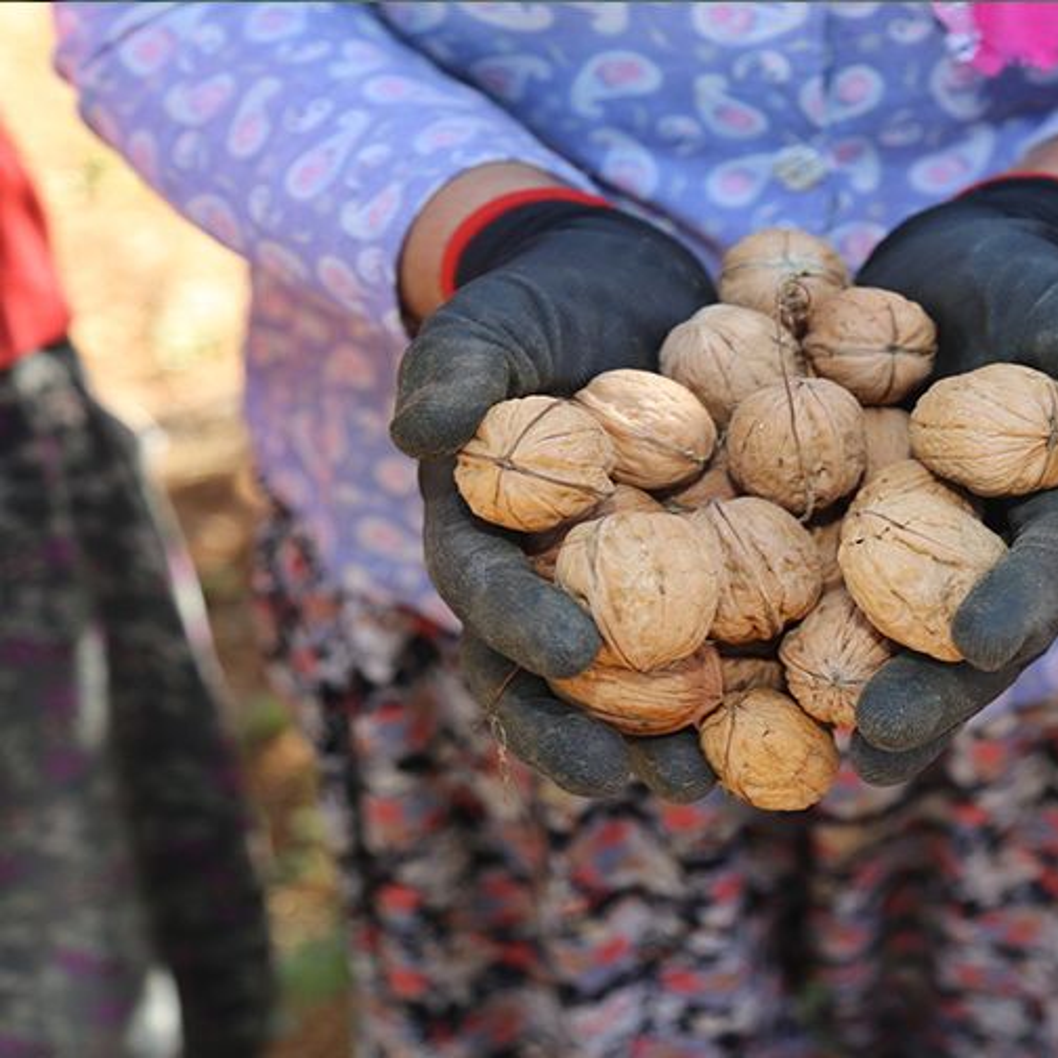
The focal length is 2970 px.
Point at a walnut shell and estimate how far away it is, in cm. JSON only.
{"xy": [647, 693], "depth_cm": 73.7}
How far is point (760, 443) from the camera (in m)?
0.780
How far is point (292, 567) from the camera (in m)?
0.946
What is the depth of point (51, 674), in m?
1.009
